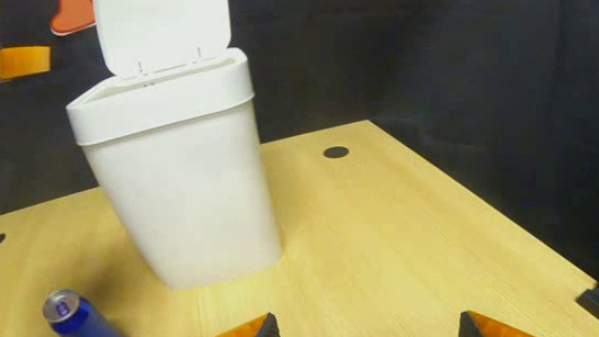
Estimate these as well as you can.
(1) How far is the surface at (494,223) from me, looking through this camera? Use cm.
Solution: 43.9 cm
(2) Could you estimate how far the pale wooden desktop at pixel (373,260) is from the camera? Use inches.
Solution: 16.4 in
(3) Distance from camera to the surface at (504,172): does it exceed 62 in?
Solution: No
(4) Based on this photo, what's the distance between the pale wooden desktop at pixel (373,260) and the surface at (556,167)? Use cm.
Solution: 53.8 cm
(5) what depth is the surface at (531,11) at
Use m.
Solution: 0.530 m
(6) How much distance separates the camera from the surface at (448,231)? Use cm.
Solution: 44.4 cm
